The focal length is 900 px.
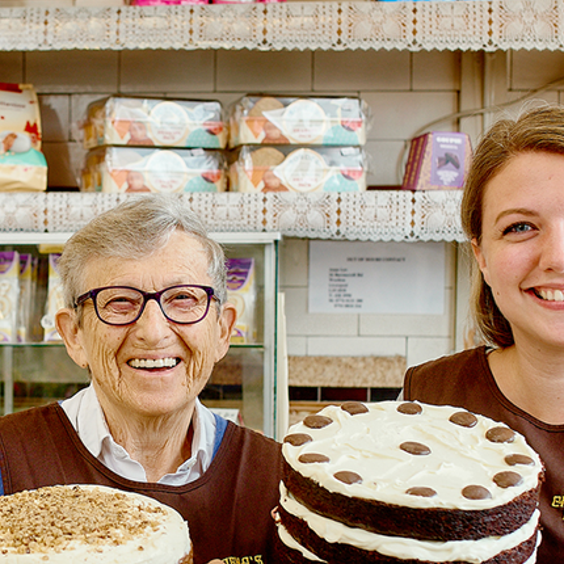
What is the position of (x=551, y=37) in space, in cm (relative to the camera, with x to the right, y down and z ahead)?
(86, -78, 293)

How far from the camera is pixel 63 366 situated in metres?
3.12

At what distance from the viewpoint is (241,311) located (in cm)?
301

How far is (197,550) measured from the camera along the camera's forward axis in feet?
4.56

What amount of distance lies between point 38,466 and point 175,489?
0.22 meters

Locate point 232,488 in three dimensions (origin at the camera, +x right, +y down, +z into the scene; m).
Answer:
(-0.08, 0.33, 1.43)

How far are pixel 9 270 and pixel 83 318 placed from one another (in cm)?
173

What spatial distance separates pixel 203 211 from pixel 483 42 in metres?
1.05

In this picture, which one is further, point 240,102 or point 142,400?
point 240,102

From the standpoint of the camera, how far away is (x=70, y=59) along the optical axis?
3486 millimetres

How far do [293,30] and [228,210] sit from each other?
625 mm

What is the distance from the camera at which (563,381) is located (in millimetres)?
1290

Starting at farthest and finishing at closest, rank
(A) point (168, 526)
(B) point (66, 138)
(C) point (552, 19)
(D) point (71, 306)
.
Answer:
(B) point (66, 138) → (C) point (552, 19) → (D) point (71, 306) → (A) point (168, 526)

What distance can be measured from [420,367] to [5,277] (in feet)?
6.37

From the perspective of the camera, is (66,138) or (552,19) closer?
(552,19)

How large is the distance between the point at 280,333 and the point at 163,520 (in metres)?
1.71

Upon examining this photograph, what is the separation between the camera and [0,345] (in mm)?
3031

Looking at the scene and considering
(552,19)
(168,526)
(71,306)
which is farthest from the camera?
(552,19)

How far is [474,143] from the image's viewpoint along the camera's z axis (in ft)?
10.9

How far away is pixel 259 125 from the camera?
301 cm

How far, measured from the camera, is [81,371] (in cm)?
310

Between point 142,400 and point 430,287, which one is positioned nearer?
point 142,400

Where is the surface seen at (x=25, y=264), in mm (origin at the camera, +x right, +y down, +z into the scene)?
(-875, -57, 3123)
